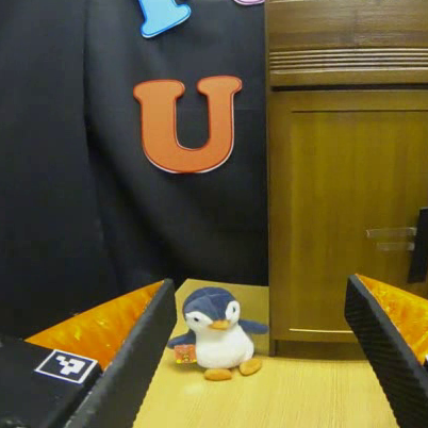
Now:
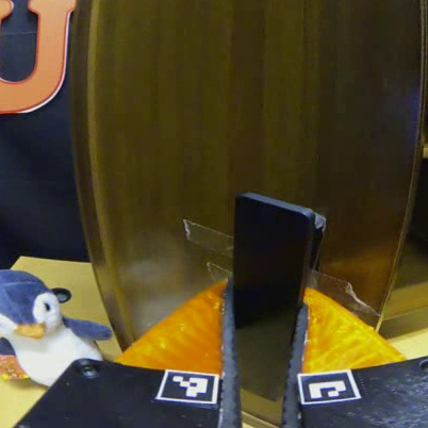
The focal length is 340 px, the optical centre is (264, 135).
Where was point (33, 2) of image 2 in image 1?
[201, 85]
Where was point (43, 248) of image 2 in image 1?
[206, 272]
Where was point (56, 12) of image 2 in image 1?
[222, 94]
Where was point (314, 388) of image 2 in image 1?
moved
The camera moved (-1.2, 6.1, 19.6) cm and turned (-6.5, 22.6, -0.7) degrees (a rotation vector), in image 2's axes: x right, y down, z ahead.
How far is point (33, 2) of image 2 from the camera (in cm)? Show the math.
Same point in image 1: (201, 85)
Lens distortion: too large to triangulate
Depth by eye ≈ 52.7 cm
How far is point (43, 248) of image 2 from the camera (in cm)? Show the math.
Same point in image 1: (206, 272)
Lens distortion: too large to triangulate
Depth by eye ≈ 61.2 cm
